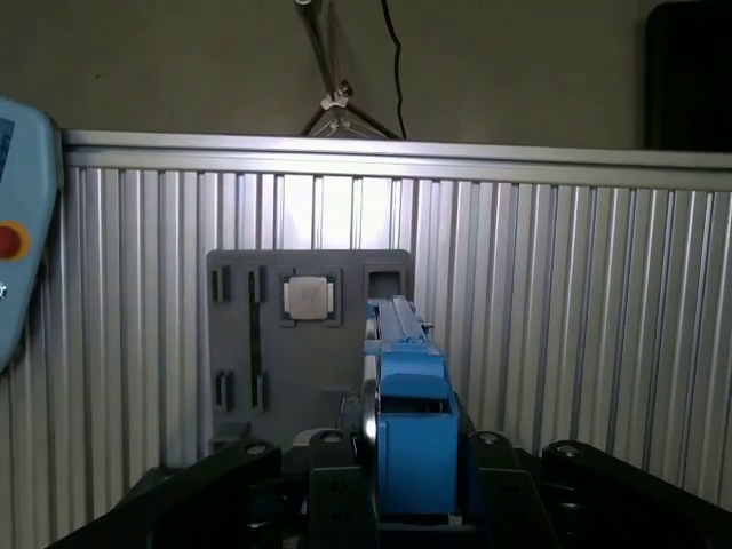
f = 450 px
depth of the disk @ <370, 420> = 127mm
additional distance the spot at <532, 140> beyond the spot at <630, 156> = 775mm
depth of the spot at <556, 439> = 477mm
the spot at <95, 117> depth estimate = 1223mm
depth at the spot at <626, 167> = 455mm
